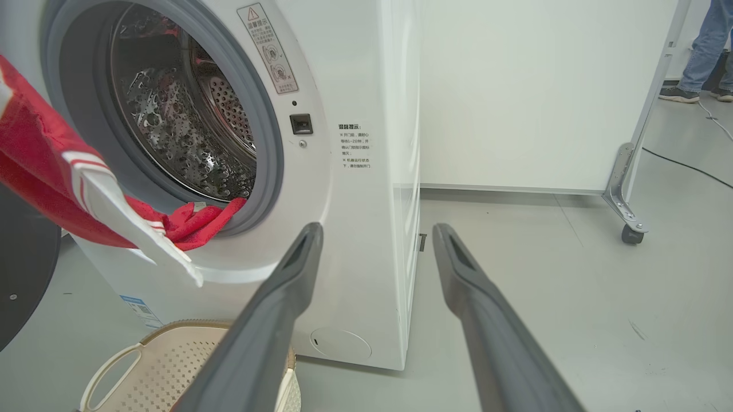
Seen from the camera, pixel column 111, row 15 lies at a depth of 34.3 centimetres.
Pixel column 672, row 242 and pixel column 391, row 173 differ in depth, and the closer of them is pixel column 391, row 173.
The camera sees pixel column 640, row 71 at a depth of 66.4 centimetres.
Of pixel column 386, row 43 and pixel column 503, row 273, the one in front from the camera's view is pixel column 386, row 43.
